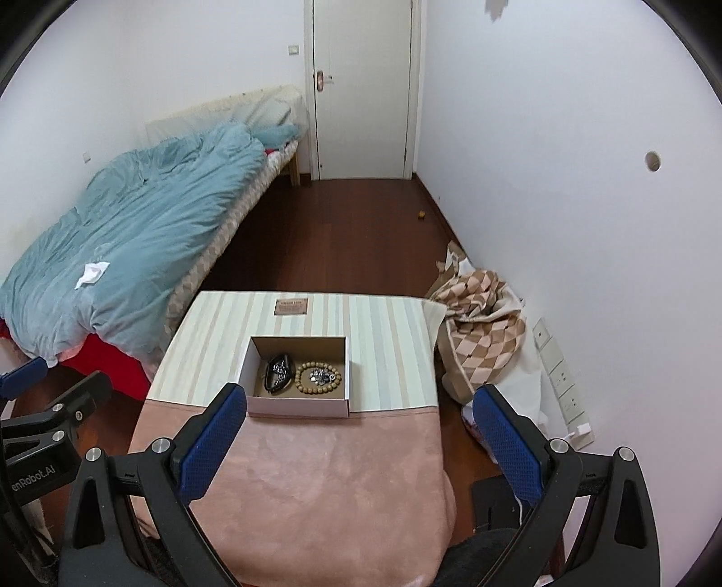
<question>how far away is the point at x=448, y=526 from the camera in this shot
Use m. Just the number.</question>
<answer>0.31</answer>
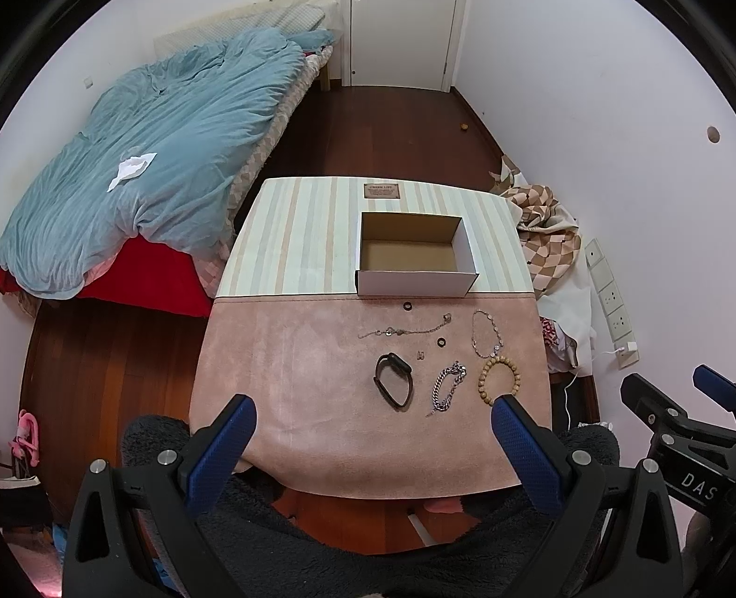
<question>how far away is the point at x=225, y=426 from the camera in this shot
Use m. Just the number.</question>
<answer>0.08</answer>
